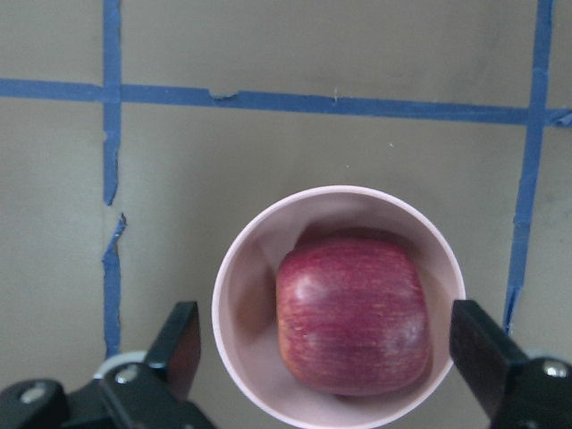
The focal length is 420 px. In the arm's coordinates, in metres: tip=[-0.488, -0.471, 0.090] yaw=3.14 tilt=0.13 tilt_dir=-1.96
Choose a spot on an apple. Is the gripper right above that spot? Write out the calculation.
Apple: at (352, 316)
Where the gripper would land: (318, 296)
Offset right in the image ≈ 0.015 m
Offset up in the image ≈ -0.009 m
Image right, in the arm's axes = (cos(yaw), sin(yaw)) = (cos(3.14), sin(3.14)) = (-1.000, 0.002)
Image up, in the arm's axes = (-sin(yaw), cos(yaw)) = (-0.002, -1.000)
Move = offset right * image right + offset up * image up = 0.015 * (-1.000, 0.002) + (-0.009) * (-0.002, -1.000) = (-0.015, 0.009) m
Goal = tip + move = (-0.488, -0.471) + (-0.015, 0.009) = (-0.503, -0.462) m
Length of the move = sqrt((-0.015)^2 + 0.009^2) = 0.017 m
Lined up (within 0.02 m)? 0.017 < 0.02, so yes
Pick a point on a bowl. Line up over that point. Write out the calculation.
Bowl: at (313, 214)
Where the gripper would land: (318, 296)
Offset right in the image ≈ 0.001 m
Offset up in the image ≈ 0.033 m
Image right, in the arm's axes = (cos(yaw), sin(yaw)) = (cos(3.14), sin(3.14)) = (-1.000, 0.002)
Image up, in the arm's axes = (-sin(yaw), cos(yaw)) = (-0.002, -1.000)
Move = offset right * image right + offset up * image up = 0.001 * (-1.000, 0.002) + 0.033 * (-0.002, -1.000) = (-0.001, -0.033) m
Goal = tip + move = (-0.488, -0.471) + (-0.001, -0.033) = (-0.489, -0.504) m
Length of the move = sqrt((-0.001)^2 + (-0.033)^2) = 0.033 m
Lined up before moving (within 0.02 m)? 0.033 >= 0.02, so no
